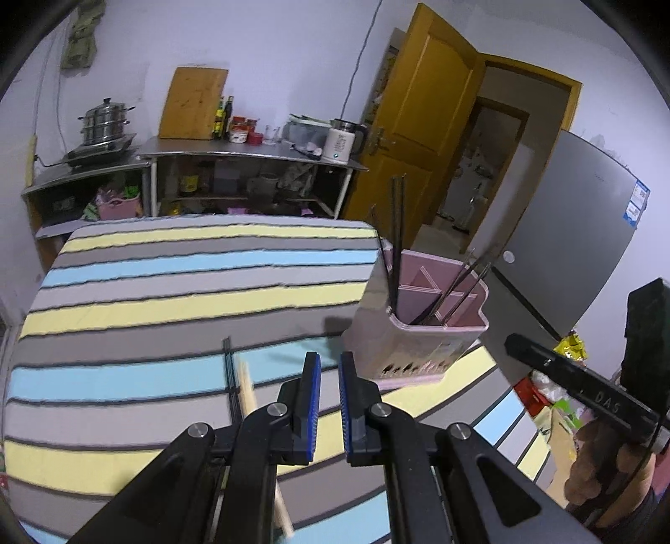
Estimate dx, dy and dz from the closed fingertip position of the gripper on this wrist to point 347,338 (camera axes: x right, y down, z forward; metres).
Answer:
(0.021, 0.027, 0.212)

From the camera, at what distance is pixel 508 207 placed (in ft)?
7.333

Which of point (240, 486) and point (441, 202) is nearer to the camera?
point (240, 486)

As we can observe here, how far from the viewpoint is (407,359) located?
27.5cm

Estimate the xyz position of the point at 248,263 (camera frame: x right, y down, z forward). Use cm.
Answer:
(-13.9, -4.9, 41.5)

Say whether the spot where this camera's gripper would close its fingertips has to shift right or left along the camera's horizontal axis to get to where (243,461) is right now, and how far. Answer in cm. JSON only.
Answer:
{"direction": "left", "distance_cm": 2.3}

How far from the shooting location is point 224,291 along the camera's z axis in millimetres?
349

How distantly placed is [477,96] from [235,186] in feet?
10.121

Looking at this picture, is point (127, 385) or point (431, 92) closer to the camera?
point (127, 385)

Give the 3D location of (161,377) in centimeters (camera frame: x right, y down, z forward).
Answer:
(-18.5, 9.2, 22.4)

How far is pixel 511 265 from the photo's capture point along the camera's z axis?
938mm

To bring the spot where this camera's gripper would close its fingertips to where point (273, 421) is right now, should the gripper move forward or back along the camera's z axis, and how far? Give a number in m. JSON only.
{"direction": "back", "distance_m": 0.058}

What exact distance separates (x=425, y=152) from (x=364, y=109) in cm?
52.8

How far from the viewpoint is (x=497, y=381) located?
354 mm

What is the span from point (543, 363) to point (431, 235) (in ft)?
10.229

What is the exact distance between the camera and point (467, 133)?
2.556m

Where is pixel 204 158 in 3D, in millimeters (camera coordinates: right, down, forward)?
(-709, -748, 1170)

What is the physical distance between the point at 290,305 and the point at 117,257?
0.323 m

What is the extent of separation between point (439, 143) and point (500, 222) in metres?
1.433

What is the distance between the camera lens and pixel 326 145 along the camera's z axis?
3.890ft

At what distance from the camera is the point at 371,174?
1.467 metres

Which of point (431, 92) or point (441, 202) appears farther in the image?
point (441, 202)

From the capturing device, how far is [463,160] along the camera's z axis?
292.2cm

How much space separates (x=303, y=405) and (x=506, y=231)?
304.9 cm

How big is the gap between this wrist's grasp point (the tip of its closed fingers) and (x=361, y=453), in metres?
0.068

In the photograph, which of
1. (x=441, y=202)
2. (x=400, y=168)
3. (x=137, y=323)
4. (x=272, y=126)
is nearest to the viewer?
(x=137, y=323)

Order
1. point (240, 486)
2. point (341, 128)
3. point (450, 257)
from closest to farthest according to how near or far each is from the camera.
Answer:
1. point (240, 486)
2. point (341, 128)
3. point (450, 257)
